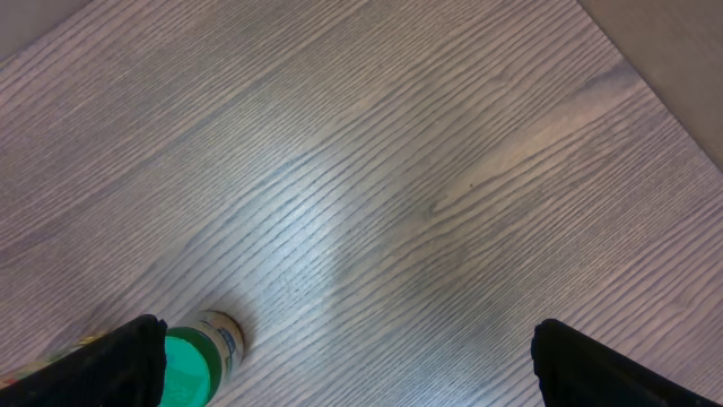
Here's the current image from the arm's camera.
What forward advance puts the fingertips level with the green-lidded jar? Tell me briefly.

Looks like 5.2in.

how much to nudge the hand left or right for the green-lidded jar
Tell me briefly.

Around 4.6in left.

